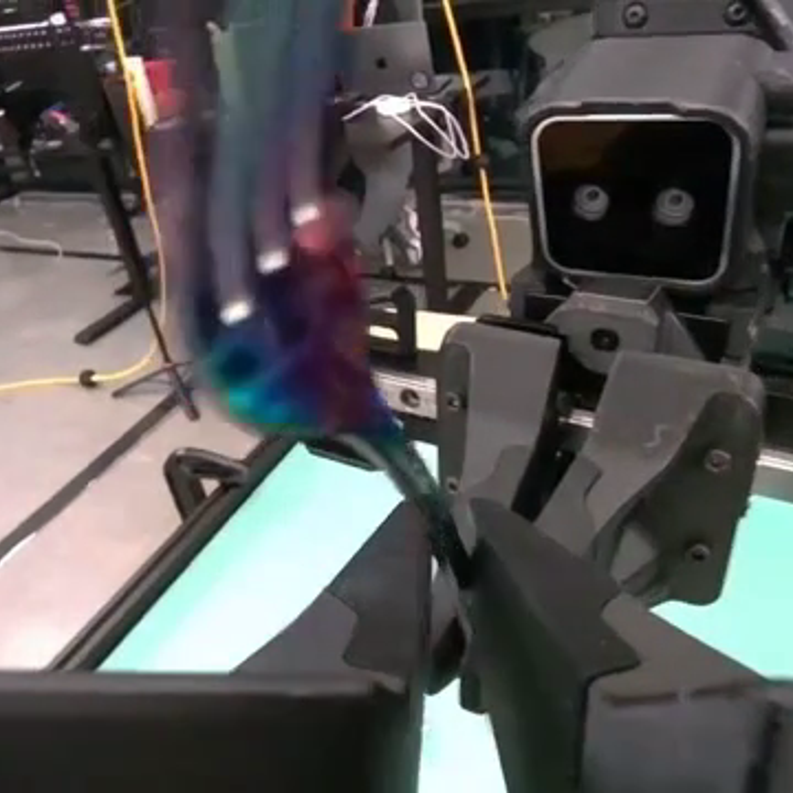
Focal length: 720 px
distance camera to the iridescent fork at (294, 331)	6.3 centimetres.
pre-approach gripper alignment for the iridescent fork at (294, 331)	Left 1.7 centimetres, up 4.0 centimetres.
